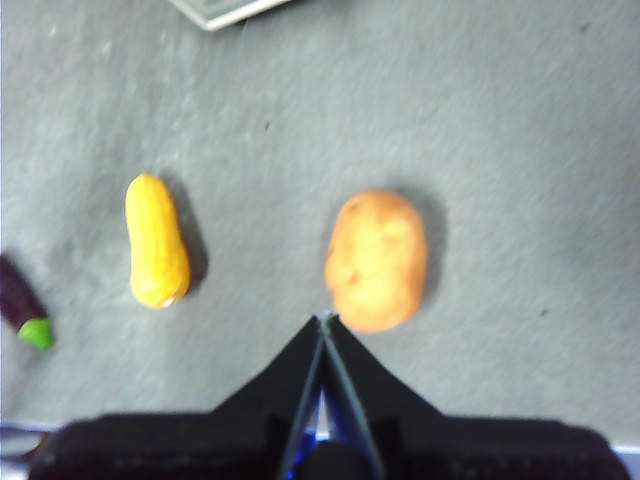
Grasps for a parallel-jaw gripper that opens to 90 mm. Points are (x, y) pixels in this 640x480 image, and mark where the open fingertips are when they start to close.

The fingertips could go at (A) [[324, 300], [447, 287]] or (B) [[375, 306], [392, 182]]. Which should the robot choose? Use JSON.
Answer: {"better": "A", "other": "finger_hits_object"}

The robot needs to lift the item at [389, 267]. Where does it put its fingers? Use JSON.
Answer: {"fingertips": [[322, 256], [450, 258]]}

